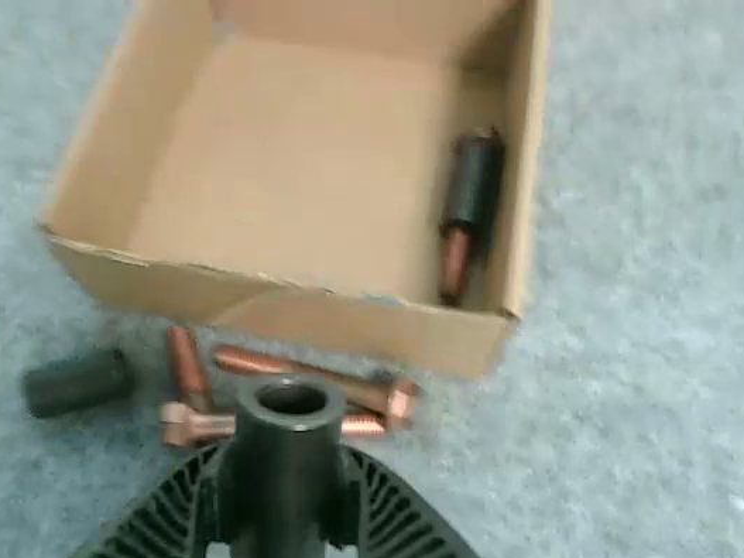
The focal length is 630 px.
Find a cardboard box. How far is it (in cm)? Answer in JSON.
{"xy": [256, 165], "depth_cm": 27.7}
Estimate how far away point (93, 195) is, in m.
0.229
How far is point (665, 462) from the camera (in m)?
0.219
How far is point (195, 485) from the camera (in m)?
0.109
